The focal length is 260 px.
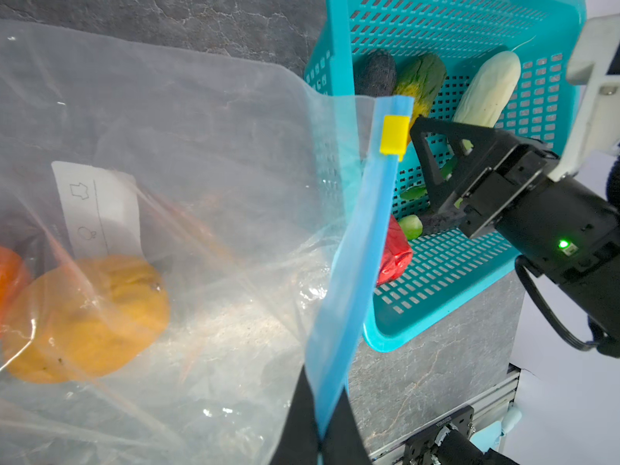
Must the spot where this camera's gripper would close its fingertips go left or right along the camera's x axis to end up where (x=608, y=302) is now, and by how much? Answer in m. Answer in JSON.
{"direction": "right", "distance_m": 0.178}

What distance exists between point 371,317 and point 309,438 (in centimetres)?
14.1

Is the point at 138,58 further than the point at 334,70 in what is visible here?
Yes

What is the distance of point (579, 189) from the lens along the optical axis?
0.168 m

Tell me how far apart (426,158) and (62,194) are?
0.854ft

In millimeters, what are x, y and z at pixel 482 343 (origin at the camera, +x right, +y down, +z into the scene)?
(348, 209, 524)

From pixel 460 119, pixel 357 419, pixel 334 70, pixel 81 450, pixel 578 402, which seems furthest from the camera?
pixel 578 402

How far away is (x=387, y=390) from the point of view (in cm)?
39.5

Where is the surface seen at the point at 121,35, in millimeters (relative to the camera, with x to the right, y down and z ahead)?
(-128, -125, 178)

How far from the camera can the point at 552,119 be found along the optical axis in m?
0.317

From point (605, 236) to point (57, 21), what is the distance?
1.167ft

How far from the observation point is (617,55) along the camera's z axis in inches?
5.60

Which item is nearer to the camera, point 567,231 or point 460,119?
point 567,231

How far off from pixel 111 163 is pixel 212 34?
119mm

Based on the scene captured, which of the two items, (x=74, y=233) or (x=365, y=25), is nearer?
(x=74, y=233)

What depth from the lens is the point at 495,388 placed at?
1.972 feet

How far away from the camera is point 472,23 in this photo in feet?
0.815

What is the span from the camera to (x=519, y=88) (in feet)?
1.097

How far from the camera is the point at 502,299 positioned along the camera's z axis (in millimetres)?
536

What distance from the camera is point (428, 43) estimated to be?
26.6cm

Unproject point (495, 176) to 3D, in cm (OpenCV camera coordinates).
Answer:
(12.3, -3.5, 17.1)

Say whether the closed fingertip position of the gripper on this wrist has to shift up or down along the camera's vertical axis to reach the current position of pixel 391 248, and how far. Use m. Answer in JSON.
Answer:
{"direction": "up", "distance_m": 0.036}

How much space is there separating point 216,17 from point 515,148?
0.233m

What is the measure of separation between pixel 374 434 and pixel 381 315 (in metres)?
0.277

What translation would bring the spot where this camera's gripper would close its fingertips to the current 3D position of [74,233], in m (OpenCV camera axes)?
(-0.153, -0.049, 0.077)

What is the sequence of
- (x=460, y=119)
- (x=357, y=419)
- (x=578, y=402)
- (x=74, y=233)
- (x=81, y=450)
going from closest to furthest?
1. (x=74, y=233)
2. (x=81, y=450)
3. (x=460, y=119)
4. (x=357, y=419)
5. (x=578, y=402)

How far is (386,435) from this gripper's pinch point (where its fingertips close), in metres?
0.423
